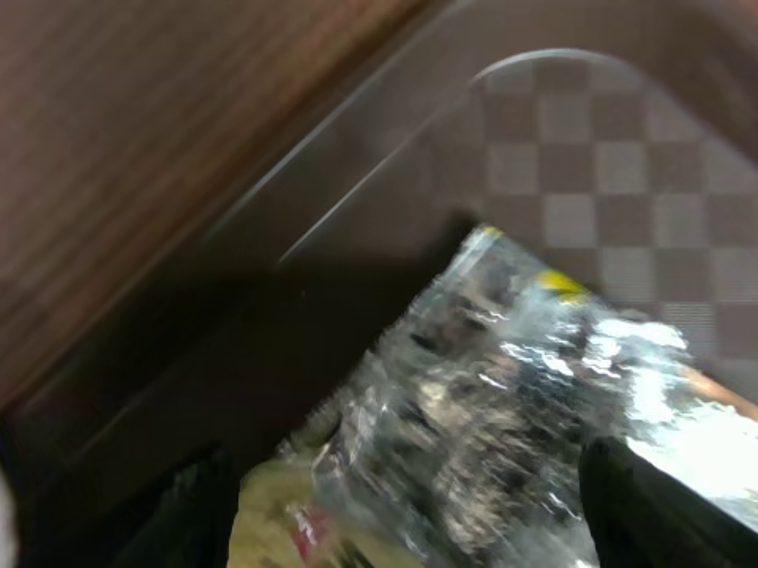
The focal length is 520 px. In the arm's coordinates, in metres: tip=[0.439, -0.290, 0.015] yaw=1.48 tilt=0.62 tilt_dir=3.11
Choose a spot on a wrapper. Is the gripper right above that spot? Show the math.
Wrapper: pixel (501, 393)
Going straight down, the gripper lands at: (406, 457)
Gap right in the picture: about 0.019 m
Gap up in the picture: about 0.013 m
Picture right, in the arm's axes = (cos(yaw), sin(yaw)) = (cos(1.48), sin(1.48)) = (0.091, 0.996)
Picture up, in the arm's axes = (-sin(yaw), cos(yaw)) = (-0.996, 0.091)
Move = gap right * picture right + gap up * picture up = 0.019 * (0.091, 0.996) + 0.013 * (-0.996, 0.091) = (-0.011, 0.020) m
Goal = tip + move = (0.439, -0.290) + (-0.011, 0.020) = (0.428, -0.270) m
Length of the move = sqrt((-0.011)^2 + 0.020^2) = 0.023 m
Lined up (within 0.02 m)? 0.023 >= 0.02, so no
